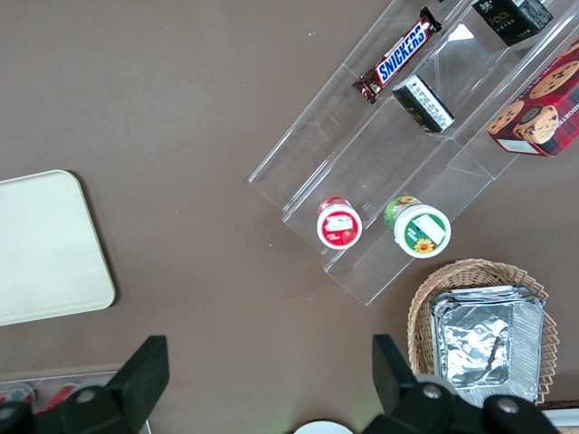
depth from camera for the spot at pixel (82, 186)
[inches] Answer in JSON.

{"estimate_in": 24.0}

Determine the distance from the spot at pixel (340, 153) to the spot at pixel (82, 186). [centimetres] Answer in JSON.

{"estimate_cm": 45.3}

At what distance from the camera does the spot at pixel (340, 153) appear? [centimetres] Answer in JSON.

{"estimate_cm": 57.0}

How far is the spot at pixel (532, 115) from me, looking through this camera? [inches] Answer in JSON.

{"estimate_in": 13.5}

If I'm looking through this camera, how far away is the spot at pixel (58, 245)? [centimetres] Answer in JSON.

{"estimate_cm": 63.6}

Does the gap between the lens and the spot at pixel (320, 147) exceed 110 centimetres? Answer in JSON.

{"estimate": false}

